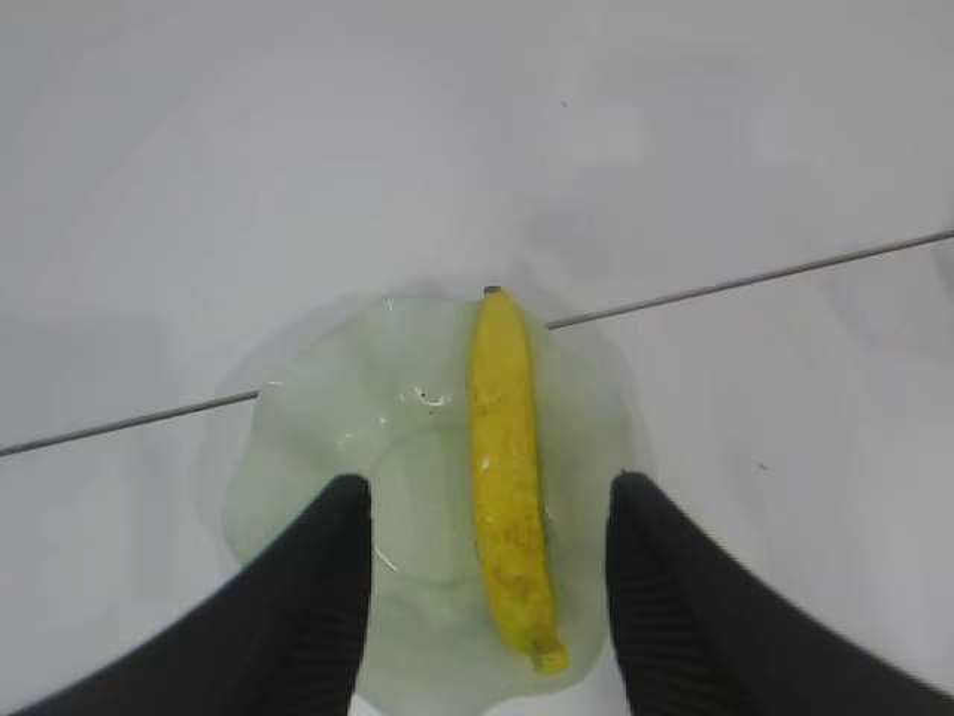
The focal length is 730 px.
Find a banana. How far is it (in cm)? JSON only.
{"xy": [509, 522], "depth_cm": 38.8}
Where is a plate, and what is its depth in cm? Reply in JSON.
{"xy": [368, 403], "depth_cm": 43.3}
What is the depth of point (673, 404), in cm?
45.4
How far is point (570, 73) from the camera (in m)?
0.551
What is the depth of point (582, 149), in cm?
52.5
